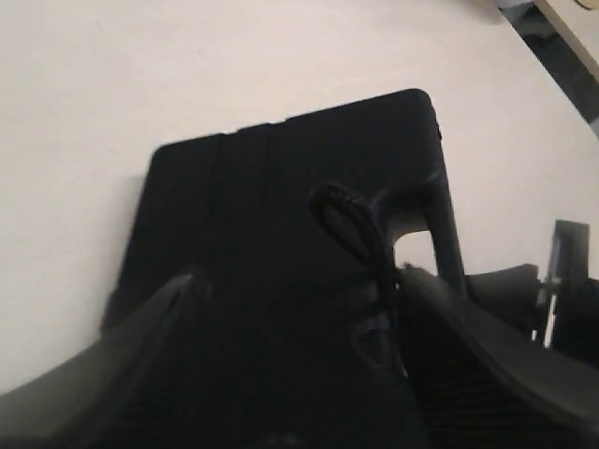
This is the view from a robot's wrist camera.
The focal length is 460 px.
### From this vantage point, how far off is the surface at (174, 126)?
16.4 inches

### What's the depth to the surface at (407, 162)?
9.5 inches

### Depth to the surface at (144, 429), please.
3.1 inches

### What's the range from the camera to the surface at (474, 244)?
20.8 inches

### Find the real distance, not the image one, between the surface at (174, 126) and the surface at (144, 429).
14.4 inches

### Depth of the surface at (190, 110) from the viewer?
17.1 inches

